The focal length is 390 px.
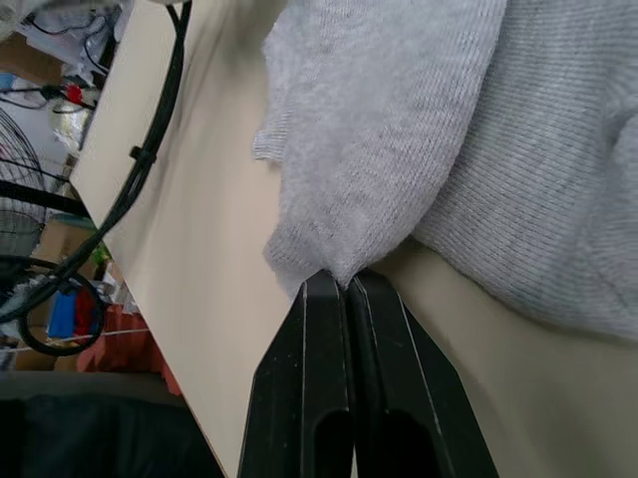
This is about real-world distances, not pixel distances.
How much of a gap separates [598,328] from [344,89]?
0.08m

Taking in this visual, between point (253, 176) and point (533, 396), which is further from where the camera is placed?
point (253, 176)

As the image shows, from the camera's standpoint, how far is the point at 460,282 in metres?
0.09

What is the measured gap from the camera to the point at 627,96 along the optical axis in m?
0.06

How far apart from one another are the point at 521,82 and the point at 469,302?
4.9 cm

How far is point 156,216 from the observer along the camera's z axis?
10.44 inches

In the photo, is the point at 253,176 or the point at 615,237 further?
the point at 253,176

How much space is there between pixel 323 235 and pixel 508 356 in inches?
1.92

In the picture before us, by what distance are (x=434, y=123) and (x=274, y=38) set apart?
10.9 cm

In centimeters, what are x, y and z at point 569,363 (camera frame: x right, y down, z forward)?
(4.9, 2.5, 7.5)

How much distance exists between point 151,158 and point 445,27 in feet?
0.80

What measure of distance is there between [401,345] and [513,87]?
5.7 cm

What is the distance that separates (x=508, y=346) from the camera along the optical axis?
83mm

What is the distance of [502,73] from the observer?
0.266 feet

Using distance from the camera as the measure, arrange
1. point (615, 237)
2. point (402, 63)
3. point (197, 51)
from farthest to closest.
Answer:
point (197, 51)
point (402, 63)
point (615, 237)

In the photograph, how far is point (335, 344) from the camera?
2.56 inches

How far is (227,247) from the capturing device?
184mm

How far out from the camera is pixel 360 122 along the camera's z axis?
0.304ft

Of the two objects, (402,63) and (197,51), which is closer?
(402,63)

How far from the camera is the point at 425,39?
0.08 metres

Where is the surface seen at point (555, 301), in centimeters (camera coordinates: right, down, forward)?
(4.4, 1.2, 7.1)

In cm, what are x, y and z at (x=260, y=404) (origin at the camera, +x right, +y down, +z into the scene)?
(-0.9, 2.6, 5.9)

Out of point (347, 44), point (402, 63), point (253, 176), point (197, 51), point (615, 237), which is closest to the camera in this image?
point (615, 237)
